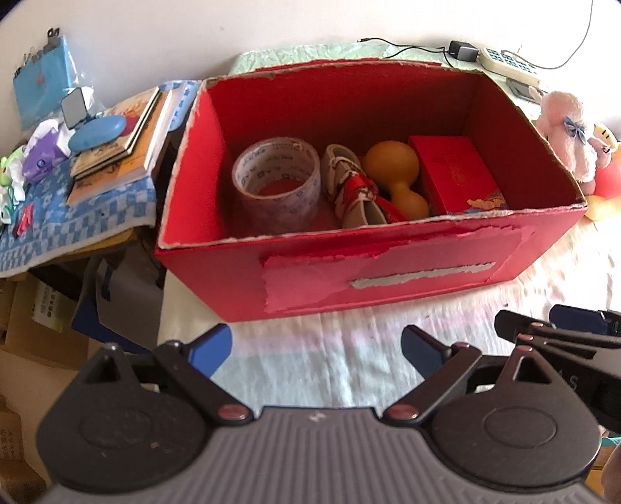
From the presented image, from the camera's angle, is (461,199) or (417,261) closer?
(417,261)

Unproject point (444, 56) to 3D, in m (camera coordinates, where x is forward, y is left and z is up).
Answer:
(0.500, -0.285, 0.461)

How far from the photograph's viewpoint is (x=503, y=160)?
244mm

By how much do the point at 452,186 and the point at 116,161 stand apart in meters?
0.49

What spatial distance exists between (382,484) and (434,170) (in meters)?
0.28

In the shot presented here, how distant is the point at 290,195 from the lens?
23.8cm

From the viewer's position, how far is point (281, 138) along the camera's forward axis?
0.899ft

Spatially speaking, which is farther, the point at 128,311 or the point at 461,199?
the point at 128,311

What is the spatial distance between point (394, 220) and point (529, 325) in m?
0.15

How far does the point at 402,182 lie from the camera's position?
27.5 cm

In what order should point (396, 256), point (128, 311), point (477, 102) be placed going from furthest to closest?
point (128, 311) > point (477, 102) > point (396, 256)

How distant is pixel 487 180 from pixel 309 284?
22.6cm

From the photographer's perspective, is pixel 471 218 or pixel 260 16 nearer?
pixel 471 218

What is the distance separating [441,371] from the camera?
7.7cm

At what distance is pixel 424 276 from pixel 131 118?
53.6cm

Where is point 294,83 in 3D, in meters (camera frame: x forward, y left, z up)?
(0.241, 0.026, 0.167)

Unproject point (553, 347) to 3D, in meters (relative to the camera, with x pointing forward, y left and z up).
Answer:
(0.087, -0.097, -0.038)

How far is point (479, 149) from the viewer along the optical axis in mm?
285

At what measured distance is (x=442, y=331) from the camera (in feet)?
0.79

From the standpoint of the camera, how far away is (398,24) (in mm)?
492

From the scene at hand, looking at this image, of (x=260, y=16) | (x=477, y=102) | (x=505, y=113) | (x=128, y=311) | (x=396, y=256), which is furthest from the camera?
(x=128, y=311)

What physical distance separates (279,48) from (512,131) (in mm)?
557

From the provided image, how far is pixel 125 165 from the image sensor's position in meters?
0.36
